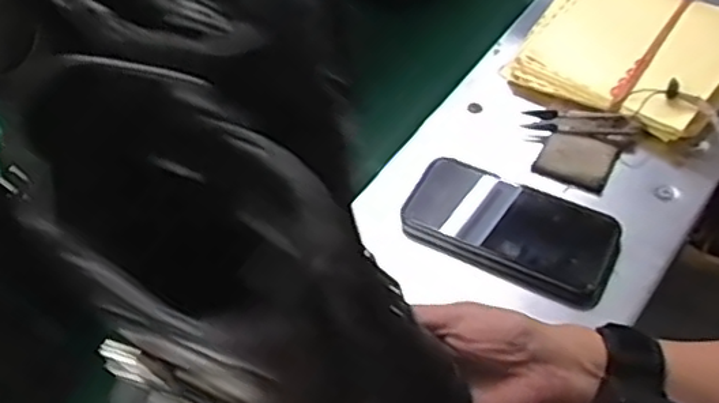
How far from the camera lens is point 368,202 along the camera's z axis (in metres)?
0.703

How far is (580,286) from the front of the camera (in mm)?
589

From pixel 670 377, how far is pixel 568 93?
32.4 centimetres

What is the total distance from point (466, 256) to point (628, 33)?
0.314 metres

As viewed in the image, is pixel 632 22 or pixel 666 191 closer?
pixel 666 191

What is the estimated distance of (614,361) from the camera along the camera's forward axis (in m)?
0.452

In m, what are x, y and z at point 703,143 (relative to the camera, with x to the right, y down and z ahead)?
(0.302, -0.051, 0.675)

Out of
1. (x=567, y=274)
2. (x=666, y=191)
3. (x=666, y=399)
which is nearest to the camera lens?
(x=666, y=399)

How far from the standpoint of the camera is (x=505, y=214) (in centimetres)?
62.6

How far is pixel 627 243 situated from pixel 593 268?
5.9 cm

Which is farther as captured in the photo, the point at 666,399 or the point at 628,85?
the point at 628,85

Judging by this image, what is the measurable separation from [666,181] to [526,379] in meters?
0.296

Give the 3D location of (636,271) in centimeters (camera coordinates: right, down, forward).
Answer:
(21.7, 5.5, 60.3)

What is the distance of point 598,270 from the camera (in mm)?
593

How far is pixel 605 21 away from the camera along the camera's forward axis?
0.771 meters

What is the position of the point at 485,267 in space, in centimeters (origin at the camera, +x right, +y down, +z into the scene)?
(10.1, 5.3, 61.4)

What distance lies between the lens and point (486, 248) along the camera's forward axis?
60.6cm

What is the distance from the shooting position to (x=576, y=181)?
0.662 metres

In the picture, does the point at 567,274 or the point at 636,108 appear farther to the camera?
the point at 636,108

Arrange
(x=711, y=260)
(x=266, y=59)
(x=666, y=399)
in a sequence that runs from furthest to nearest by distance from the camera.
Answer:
(x=711, y=260)
(x=666, y=399)
(x=266, y=59)

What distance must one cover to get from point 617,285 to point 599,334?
0.139 metres

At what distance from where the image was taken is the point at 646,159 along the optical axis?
2.259 feet

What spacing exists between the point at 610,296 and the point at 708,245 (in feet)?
3.406
